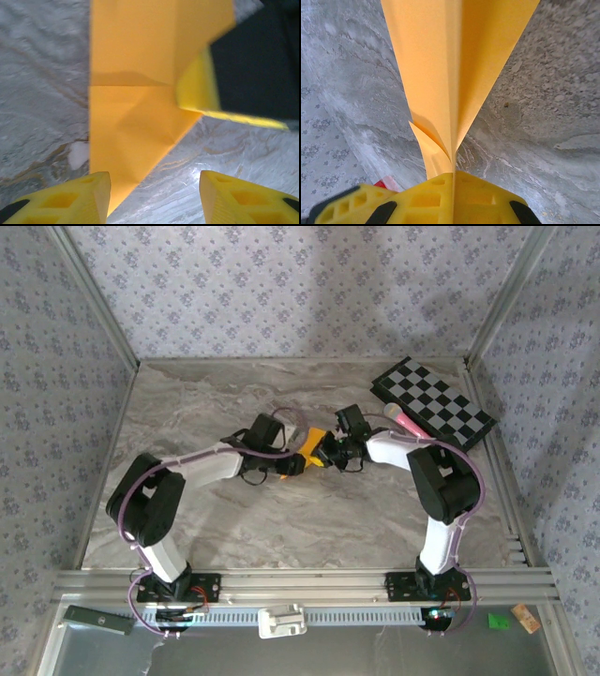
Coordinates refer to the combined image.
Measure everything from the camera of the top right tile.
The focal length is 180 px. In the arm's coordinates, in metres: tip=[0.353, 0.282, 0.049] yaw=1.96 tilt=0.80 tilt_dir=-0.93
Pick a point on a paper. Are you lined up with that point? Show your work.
Paper: pixel (455, 70)
Spot straight below the gripper: (489, 147)
Gap right in the picture ~ -0.021 m
Gap up in the picture ~ 0.047 m
Picture right, in the arm's axes = (cos(yaw), sin(yaw)) = (cos(1.96), sin(1.96)) = (-0.379, 0.925)
Picture up, in the arm's axes = (-sin(yaw), cos(yaw)) = (-0.925, -0.379)
Move = gap right * picture right + gap up * picture up = -0.021 * (-0.379, 0.925) + 0.047 * (-0.925, -0.379) = (-0.036, -0.037) m
Target = tip + move = (0.353, 0.282) + (-0.036, -0.037) = (0.317, 0.245) m
Length of the move = sqrt((-0.036)**2 + (-0.037)**2) = 0.052 m
Lined up (within 0.02 m)? 0.052 >= 0.02, so no
